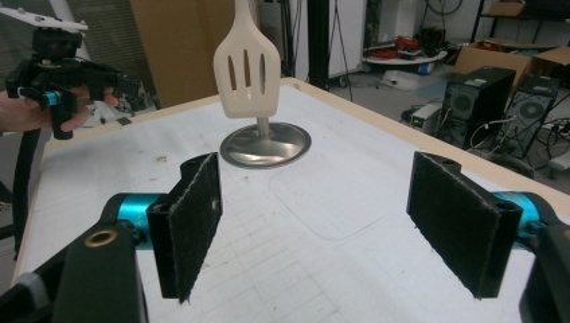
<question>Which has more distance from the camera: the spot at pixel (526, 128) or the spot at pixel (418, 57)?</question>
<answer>I think the spot at pixel (418, 57).</answer>
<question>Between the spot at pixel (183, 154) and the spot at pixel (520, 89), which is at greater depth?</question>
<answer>The more distant is the spot at pixel (520, 89).</answer>
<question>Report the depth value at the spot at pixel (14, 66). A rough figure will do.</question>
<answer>The camera is 205 cm from the spot at pixel (14, 66).</answer>
